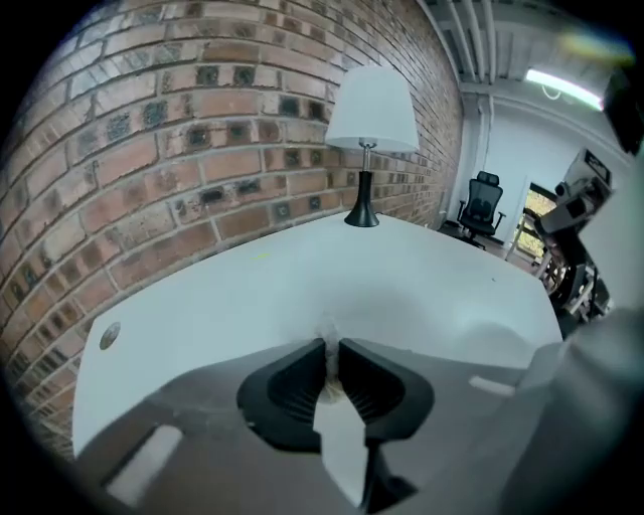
1. Camera distance of the spot at [405, 333]? Answer in centimeters. A rough figure will do.
The depth of the spot at [405, 333] is 14 centimeters.
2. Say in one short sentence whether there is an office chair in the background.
Yes, there is a black office chair in the background.
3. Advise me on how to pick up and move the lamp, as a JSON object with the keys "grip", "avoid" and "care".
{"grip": "the dark stem or base below the shade", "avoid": "squeezing or lifting by the white shade", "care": "keep it upright and check for a power cord before moving it"}
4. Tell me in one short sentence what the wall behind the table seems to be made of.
The wall seems to be made of bricks.
5. ok so the white table at [253, 291] and the spot at [258, 177], which one is further away from the camera in this shot
Of the white table at [253, 291] and the spot at [258, 177], the one farther from the camera is the spot at [258, 177].
